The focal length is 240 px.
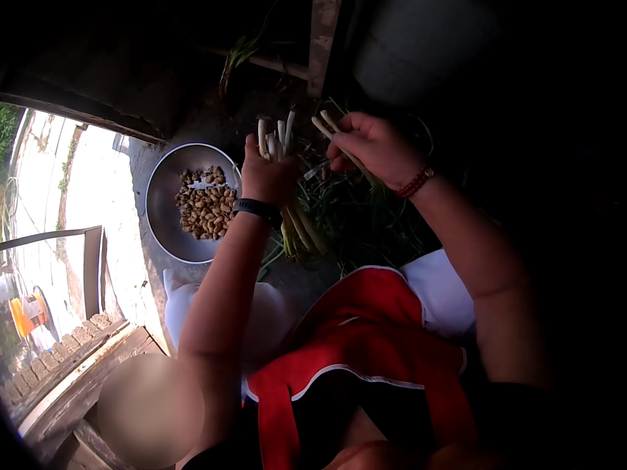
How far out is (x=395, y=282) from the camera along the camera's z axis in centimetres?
40.8

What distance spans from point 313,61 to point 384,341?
19.97 inches

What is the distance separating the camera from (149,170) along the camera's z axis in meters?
0.621

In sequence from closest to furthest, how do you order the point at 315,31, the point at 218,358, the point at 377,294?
the point at 218,358 < the point at 315,31 < the point at 377,294

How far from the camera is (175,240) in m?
0.600

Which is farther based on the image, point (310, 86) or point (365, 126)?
point (310, 86)

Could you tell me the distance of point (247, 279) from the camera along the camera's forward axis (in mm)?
289

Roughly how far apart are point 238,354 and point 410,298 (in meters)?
0.291

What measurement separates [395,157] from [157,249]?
0.728 metres

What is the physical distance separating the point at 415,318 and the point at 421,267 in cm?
9.4

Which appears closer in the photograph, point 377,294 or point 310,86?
point 377,294

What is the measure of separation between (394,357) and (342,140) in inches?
9.88

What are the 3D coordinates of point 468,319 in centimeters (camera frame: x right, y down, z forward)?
(24.8, 13.8, 31.1)

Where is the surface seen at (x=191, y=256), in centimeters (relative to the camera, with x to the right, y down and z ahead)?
(-34.3, 5.8, 60.7)

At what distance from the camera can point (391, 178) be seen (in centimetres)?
25.3

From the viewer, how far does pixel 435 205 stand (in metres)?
0.248

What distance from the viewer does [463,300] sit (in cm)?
31.6

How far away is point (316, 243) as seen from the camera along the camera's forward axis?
363 mm

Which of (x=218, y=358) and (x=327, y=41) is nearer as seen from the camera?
(x=218, y=358)

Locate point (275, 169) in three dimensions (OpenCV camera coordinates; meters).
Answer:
(-0.049, -0.083, 0.293)

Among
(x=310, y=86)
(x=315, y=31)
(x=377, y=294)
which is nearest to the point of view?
(x=315, y=31)

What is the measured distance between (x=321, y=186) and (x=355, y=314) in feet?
1.107

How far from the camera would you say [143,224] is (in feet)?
2.094
